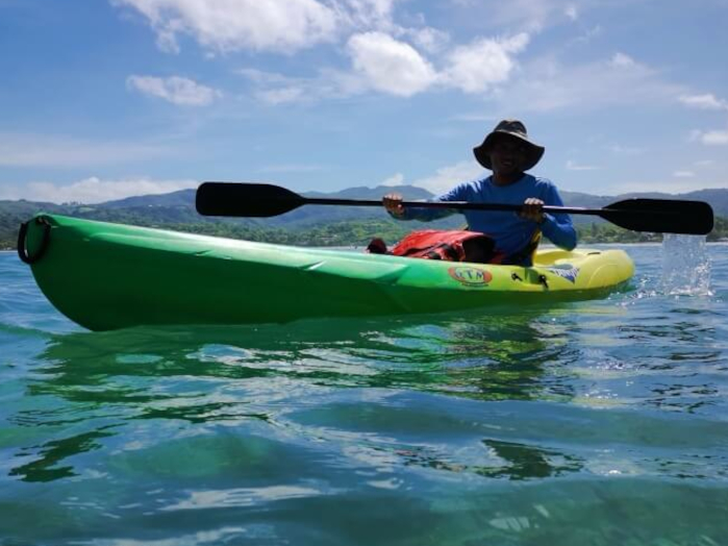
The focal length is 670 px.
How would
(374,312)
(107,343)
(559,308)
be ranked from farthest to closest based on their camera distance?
(559,308) > (374,312) > (107,343)

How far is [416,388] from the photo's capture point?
3.06 m

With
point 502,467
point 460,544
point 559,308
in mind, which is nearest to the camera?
point 460,544

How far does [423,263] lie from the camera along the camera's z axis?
5.56 metres

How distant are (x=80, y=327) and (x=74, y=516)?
3.98 meters

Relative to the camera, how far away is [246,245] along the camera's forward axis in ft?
16.3

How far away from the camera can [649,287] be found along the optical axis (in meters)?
9.14

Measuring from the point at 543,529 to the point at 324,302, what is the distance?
3412 millimetres

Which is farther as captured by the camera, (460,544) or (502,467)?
(502,467)

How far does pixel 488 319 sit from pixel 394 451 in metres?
3.29

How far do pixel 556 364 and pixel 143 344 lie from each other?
2455mm

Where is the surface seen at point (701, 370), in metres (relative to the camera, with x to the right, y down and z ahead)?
(1.77, 0.51, 3.56)

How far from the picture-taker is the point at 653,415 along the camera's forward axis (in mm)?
2640

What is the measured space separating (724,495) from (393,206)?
478 cm

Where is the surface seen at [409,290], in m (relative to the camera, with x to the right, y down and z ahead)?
(0.36, 0.13, 5.27)

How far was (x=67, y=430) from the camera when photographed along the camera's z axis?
238 centimetres

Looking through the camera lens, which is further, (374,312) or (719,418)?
(374,312)

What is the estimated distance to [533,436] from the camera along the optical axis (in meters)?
2.36

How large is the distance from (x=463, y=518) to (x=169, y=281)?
3.36m

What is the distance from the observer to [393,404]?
9.02 ft

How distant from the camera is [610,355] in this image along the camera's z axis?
3.91 m

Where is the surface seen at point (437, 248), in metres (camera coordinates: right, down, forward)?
(0.67, -0.22, 6.06)
